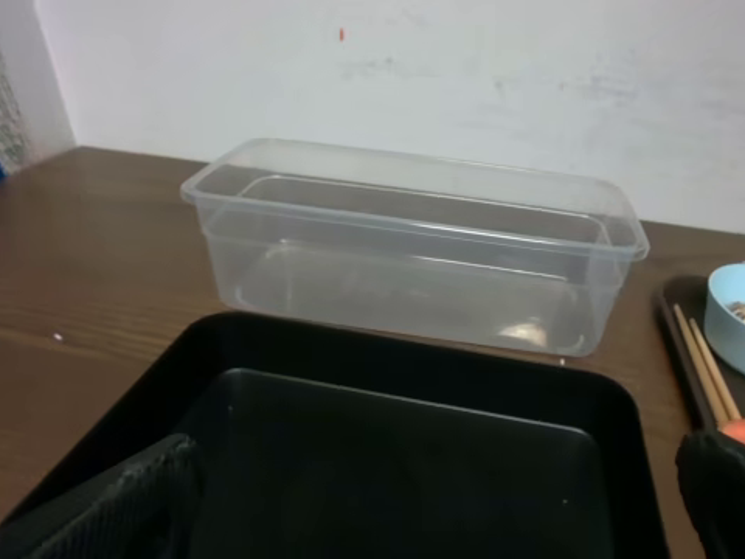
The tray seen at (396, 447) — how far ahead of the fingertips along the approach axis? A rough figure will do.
Still 6 inches.
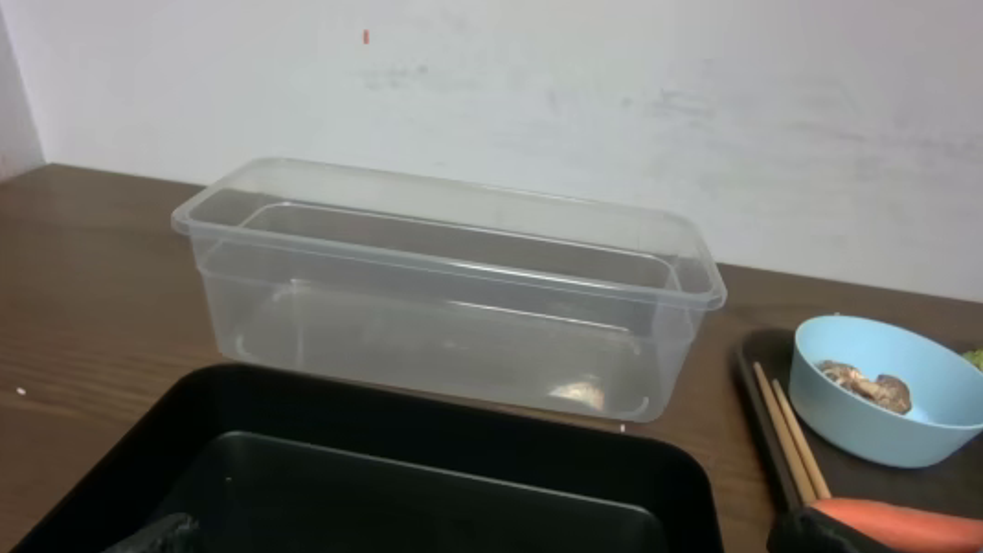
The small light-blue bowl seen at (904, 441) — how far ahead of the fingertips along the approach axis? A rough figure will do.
Still 8 inches.
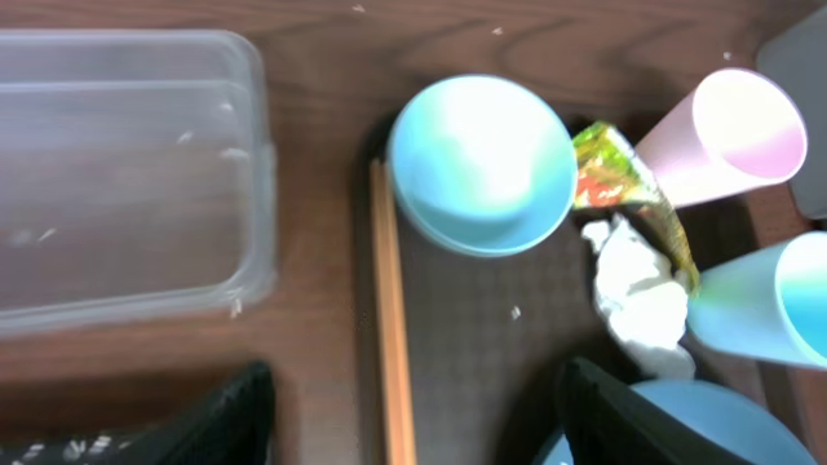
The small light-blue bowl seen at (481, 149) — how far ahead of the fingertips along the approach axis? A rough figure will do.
Still 9 inches.
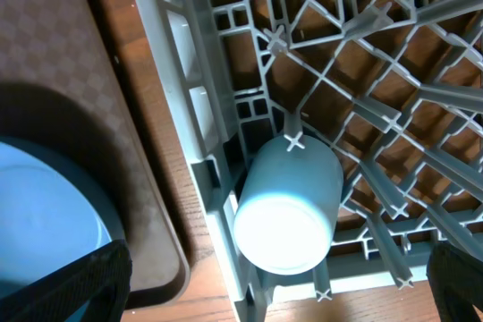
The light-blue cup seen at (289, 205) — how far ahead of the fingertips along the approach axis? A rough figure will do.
Still 2 inches.
